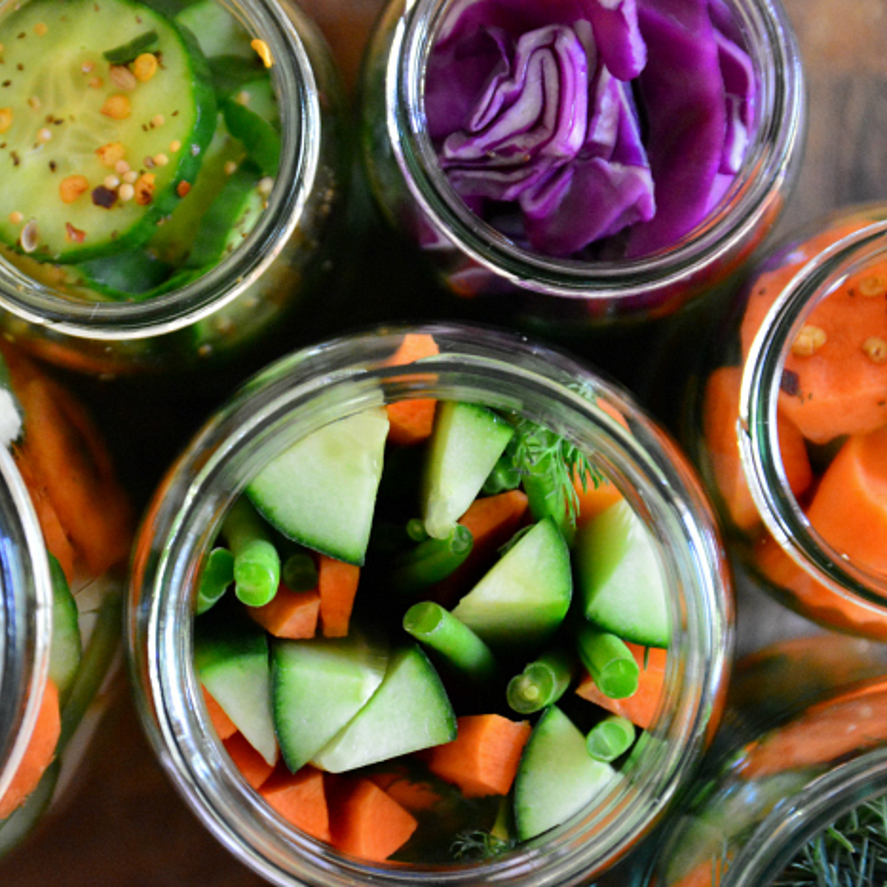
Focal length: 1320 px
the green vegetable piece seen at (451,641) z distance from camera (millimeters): 212
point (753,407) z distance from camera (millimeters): 218
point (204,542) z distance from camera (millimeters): 208
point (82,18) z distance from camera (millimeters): 224
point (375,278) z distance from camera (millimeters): 271
